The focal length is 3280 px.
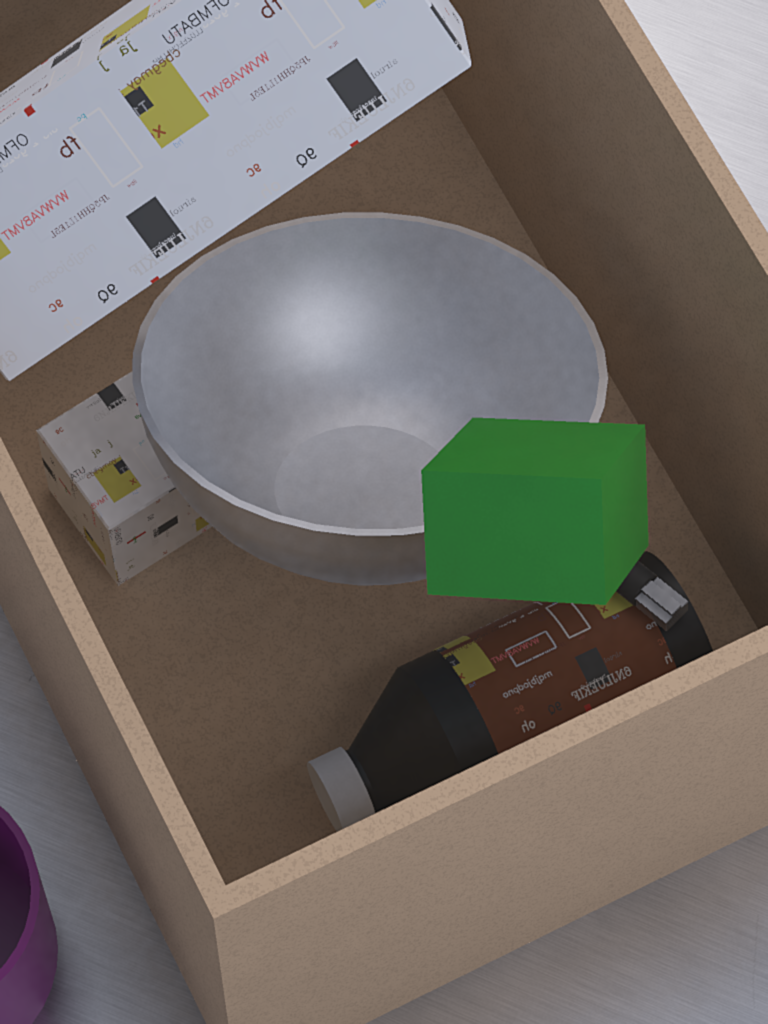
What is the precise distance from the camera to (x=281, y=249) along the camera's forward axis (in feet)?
3.939

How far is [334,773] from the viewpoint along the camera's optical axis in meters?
1.170

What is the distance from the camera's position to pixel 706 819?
45.75 inches

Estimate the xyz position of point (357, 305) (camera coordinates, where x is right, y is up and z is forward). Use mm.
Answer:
(-10, 77, 1217)

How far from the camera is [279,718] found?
1228mm

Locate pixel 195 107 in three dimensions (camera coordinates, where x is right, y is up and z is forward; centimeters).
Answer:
(-6.1, 13.0, 105.4)

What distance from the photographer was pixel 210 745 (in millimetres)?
1223

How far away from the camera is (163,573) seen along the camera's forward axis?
1.250 metres

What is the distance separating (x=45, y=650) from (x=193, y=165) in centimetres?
18.5

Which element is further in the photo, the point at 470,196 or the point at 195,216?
the point at 470,196

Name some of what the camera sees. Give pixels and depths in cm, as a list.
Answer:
- bowl (350, 380): 121.8 cm

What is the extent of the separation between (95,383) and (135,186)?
0.228m

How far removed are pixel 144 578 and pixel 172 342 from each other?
11.4 centimetres

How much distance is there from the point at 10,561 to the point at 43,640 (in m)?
0.032

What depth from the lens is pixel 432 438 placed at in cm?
120.7

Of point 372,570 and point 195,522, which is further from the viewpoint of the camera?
point 195,522

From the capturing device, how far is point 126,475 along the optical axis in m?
1.204

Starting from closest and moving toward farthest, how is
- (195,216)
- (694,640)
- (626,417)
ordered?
(195,216) → (694,640) → (626,417)
